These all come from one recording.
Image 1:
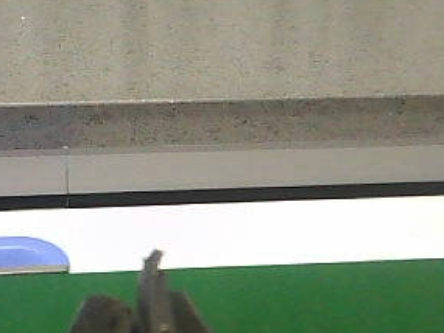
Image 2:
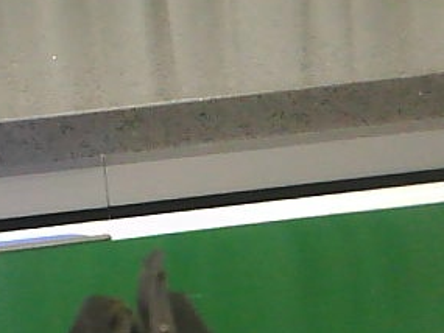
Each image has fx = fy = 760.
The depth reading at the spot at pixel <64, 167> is 0.597 m.
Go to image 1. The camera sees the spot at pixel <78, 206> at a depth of 0.614 m.
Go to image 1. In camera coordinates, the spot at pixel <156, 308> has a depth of 0.107 m.
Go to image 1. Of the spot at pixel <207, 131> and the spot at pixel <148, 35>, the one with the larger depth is the spot at pixel <148, 35>.
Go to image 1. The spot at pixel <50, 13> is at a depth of 0.732 m.
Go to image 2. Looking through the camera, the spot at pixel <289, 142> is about 0.620 m away.
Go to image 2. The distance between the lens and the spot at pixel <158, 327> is 0.101 m.
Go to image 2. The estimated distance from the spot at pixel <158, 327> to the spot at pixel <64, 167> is 0.510 m.
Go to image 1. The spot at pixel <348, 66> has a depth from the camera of 0.646 m.
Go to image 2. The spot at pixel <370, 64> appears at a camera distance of 0.650 m.
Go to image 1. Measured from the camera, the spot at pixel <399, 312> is 0.416 m away.
